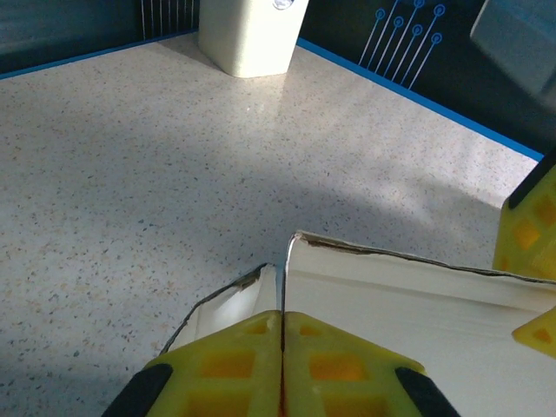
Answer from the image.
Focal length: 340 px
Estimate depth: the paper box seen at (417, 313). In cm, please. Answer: I'd estimate 12.7 cm.
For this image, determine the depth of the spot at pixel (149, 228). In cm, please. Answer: Estimated at 27.8 cm.
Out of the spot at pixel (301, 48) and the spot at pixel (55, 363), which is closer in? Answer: The spot at pixel (55, 363) is closer to the camera.
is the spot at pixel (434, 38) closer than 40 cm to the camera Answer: No
